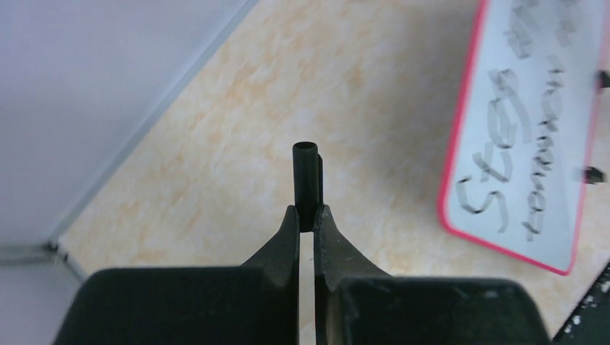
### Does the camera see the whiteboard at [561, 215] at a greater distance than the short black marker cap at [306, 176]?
yep

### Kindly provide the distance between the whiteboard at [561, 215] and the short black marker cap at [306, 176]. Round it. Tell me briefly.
Roughly 40 centimetres.

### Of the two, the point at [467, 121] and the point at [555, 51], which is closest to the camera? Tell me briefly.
Pretty sure it's the point at [467, 121].

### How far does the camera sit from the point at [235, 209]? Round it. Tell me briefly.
Around 52 centimetres.

